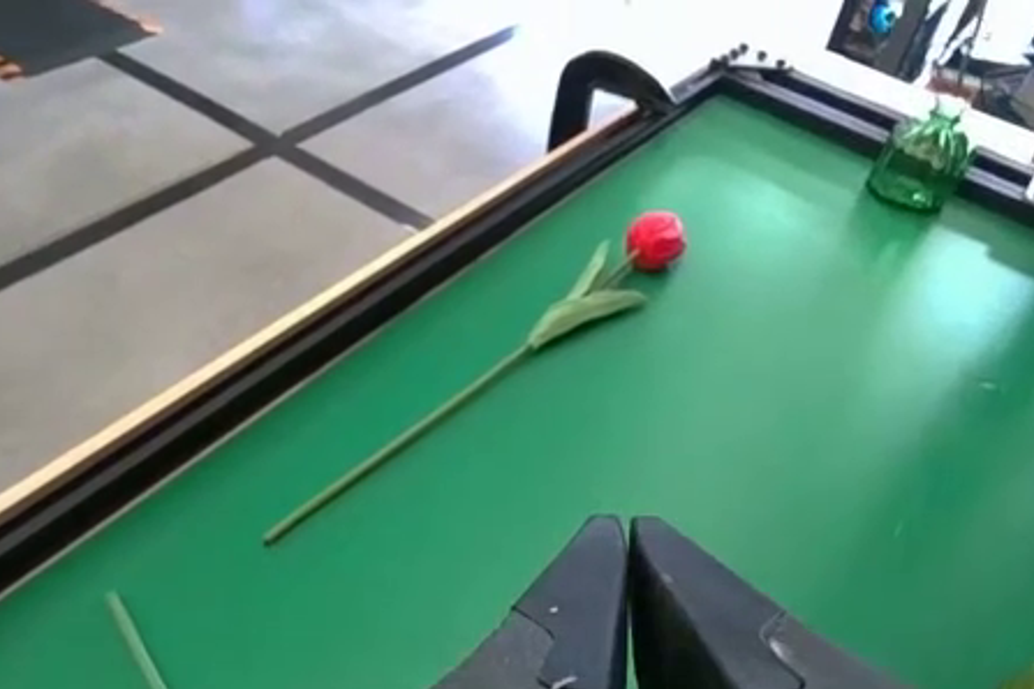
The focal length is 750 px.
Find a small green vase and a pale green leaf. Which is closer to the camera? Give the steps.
Small green vase: at (921, 165), depth ≈ 58.7 cm
Pale green leaf: at (572, 313), depth ≈ 44.8 cm
Depths: 44.8 < 58.7
Closer: pale green leaf
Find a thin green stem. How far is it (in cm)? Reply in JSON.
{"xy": [114, 599], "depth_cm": 31.2}
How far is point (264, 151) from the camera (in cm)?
202.3
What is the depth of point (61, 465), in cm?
33.4
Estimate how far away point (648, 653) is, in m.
0.089
